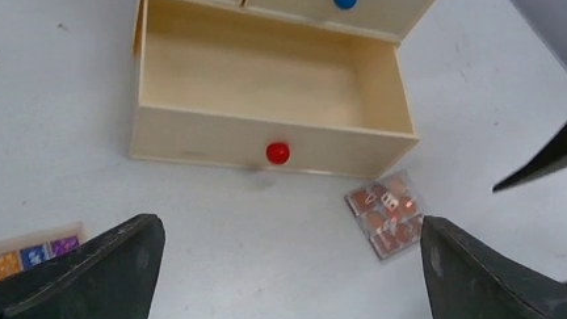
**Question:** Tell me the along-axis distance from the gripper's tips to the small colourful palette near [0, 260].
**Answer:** approx. 8.4 centimeters

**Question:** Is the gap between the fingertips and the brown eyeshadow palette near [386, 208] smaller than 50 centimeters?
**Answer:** yes

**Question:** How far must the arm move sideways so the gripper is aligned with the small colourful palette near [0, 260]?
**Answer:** left by 19.8 centimeters

